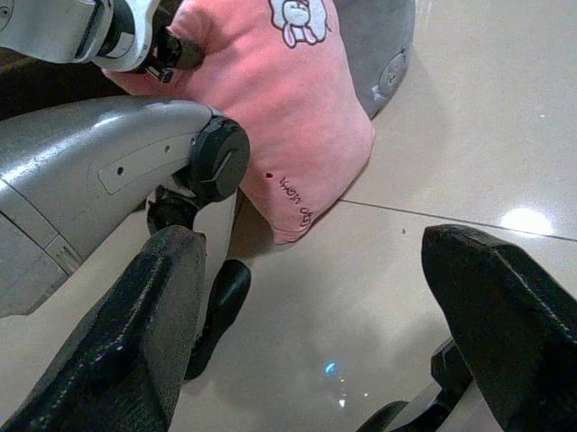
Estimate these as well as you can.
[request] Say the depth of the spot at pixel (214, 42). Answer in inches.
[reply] Depth: 14.1 in.
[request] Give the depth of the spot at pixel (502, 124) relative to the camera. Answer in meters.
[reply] Depth: 0.626 m.
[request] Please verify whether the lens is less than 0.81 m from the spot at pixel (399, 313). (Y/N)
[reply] Y.
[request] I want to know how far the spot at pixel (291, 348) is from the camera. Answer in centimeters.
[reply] The camera is 56.2 cm from the spot at pixel (291, 348).
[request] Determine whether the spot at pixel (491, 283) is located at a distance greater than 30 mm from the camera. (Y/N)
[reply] Y.
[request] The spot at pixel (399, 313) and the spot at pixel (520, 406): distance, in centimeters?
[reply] They're about 49.9 cm apart.
